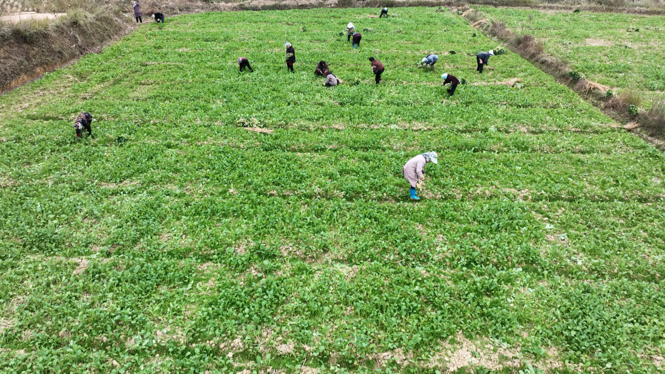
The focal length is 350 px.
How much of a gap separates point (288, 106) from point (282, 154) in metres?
4.38

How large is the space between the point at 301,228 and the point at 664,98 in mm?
18516

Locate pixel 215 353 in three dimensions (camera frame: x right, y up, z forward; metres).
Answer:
(-2.23, -3.17, 6.61)

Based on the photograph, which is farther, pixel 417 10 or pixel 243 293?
pixel 417 10

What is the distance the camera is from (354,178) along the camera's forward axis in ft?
37.2

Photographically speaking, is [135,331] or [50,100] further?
[50,100]

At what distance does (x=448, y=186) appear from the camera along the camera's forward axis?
36.6ft

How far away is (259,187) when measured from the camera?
35.8 feet

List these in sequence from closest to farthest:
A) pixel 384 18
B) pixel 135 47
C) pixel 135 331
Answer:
1. pixel 135 331
2. pixel 135 47
3. pixel 384 18

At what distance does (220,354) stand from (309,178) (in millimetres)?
6058

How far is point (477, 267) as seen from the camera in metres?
8.40

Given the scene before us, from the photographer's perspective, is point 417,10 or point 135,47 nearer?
point 135,47

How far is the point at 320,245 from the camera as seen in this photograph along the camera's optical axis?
8.92 m

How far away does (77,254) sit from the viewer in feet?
27.9

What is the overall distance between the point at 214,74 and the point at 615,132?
19.2 meters

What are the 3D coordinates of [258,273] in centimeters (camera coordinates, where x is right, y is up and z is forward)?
(-174, -203, 821)

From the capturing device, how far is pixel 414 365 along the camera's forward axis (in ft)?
21.5

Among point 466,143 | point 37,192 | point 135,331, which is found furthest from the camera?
point 466,143

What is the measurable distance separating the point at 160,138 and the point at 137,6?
2143 centimetres

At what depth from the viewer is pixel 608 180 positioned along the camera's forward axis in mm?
11442

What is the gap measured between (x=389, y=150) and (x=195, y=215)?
7.05 m

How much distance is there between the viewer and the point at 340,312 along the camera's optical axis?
7.36 m

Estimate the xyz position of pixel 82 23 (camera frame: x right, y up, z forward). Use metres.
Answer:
(-16.56, 10.82, 22.82)
